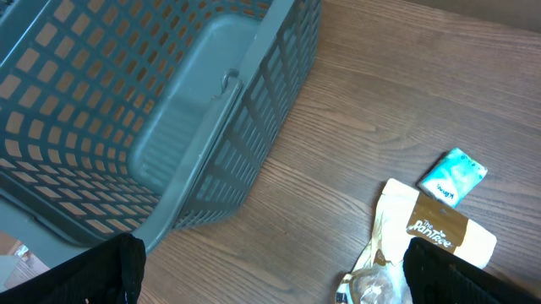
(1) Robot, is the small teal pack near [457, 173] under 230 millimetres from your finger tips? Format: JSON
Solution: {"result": false}
